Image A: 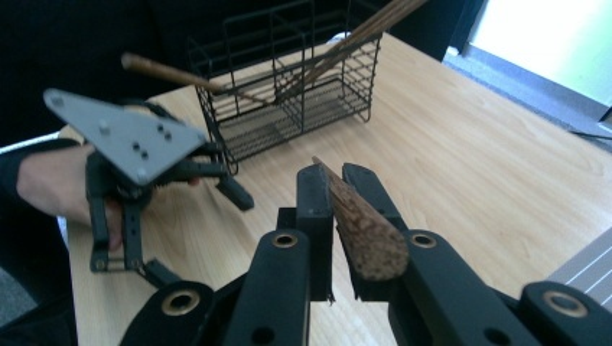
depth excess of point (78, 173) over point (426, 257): 18.3 centimetres
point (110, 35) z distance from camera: 103.2 centimetres
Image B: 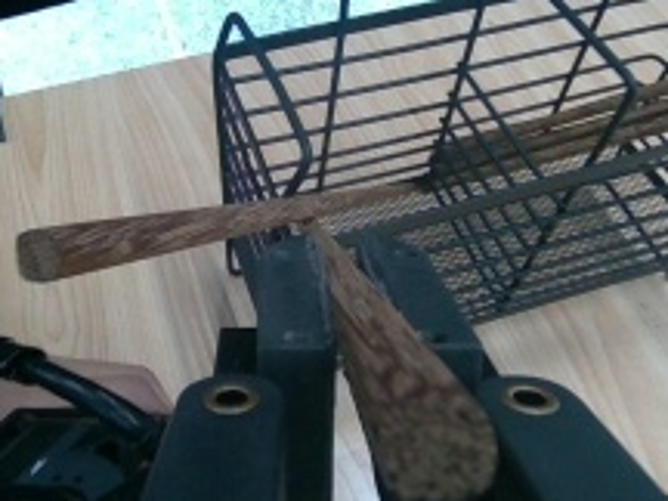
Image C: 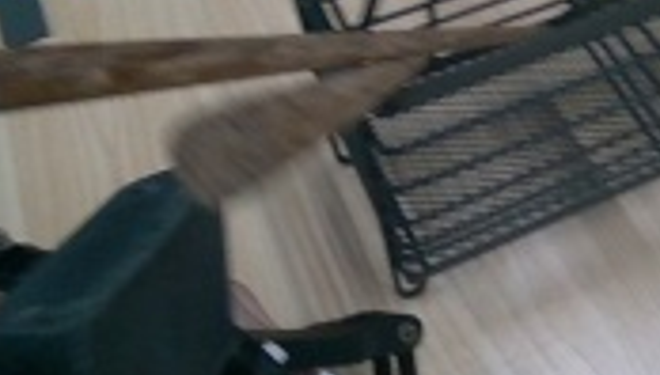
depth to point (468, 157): 31.2 centimetres
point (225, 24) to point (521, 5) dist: 13.2 centimetres
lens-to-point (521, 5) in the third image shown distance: 35.0 centimetres
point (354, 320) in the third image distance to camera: 22.7 centimetres
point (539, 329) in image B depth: 31.7 centimetres
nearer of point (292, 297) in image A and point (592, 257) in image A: point (292, 297) in image A
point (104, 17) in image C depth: 39.4 centimetres
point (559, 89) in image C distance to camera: 32.2 centimetres
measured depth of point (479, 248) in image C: 29.0 centimetres
